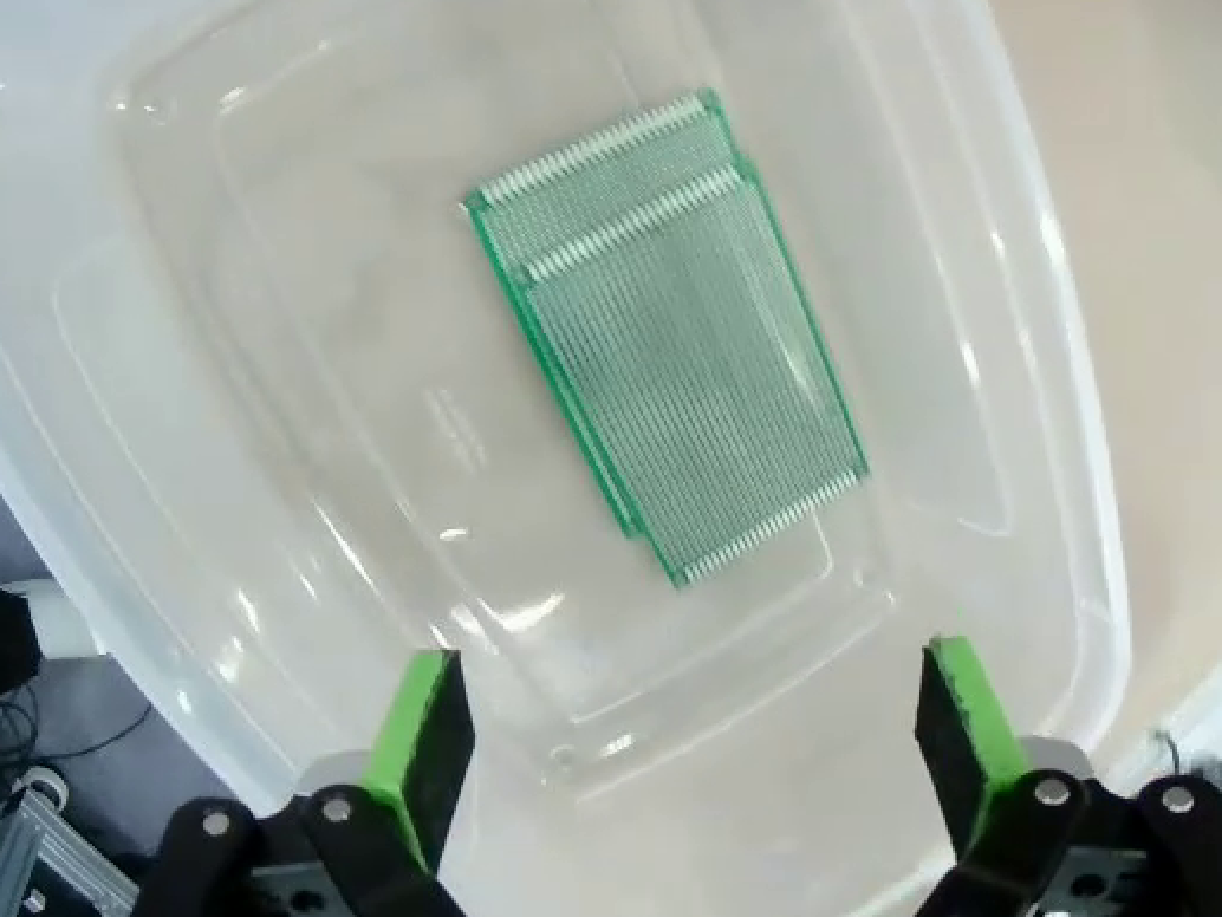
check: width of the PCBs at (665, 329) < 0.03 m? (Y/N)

N

